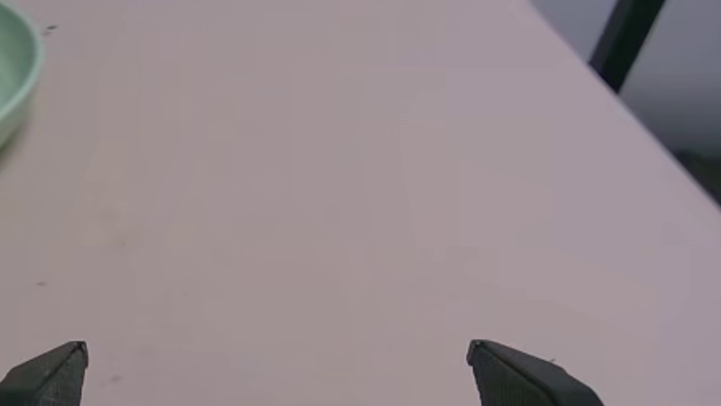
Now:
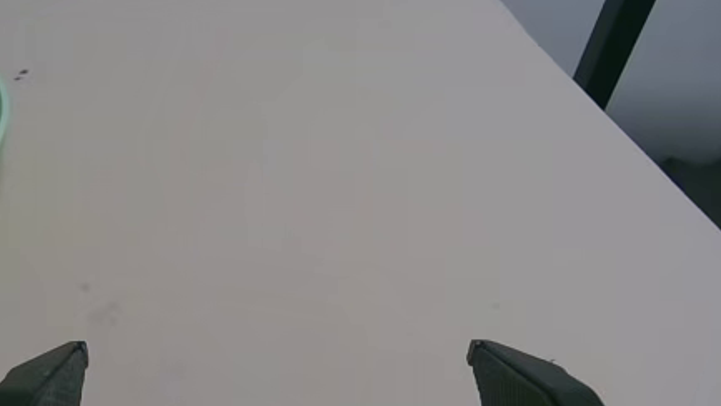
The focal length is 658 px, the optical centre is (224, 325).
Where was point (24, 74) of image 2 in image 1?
[52, 29]
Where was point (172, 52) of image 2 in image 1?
[193, 14]
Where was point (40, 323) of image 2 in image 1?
[67, 246]
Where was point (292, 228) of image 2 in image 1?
[297, 175]
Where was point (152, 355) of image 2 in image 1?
[166, 276]
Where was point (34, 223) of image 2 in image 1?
[62, 161]
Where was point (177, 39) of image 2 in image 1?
[198, 2]
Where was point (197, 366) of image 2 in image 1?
[206, 287]
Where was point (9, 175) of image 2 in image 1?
[40, 119]
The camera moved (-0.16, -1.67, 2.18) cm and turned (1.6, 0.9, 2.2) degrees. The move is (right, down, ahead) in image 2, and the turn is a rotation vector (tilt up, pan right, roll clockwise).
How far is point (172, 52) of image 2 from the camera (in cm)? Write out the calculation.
Same point in image 1: (193, 14)
Lens distortion: small
Corrected for the turn = (193, 14) rotated by (-1.6, -0.9, -2.2) degrees = (172, 37)
Shift in y = 37 - 52 = -15 px
Pixels from centre = 37 - 325 = -288 px
Depth = (focal length × move down - pixels from centre × move ahead) / shift = (658 × (-1.67) - (-288) × 2.18) / (-15) = (-1098.86 - (-627.84)) / (-15) = -471.02 / (-15) = 31.4 cm
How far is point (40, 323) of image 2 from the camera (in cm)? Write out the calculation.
Same point in image 1: (67, 246)
Lens distortion: small
Corrected for the turn = (67, 246) rotated by (-1.6, -0.9, -2.2) degrees = (54, 271)
Shift in y = 271 - 323 = -52 px
Pixels from centre = 271 - 325 = -54 px
Depth = (focal length × move down - pixels from centre × move ahead) / shift = (658 × (-1.67) - (-54) × 2.18) / (-52) = (-1098.86 - (-117.72)) / (-52) = -981.14 / (-52) = 18.9 cm
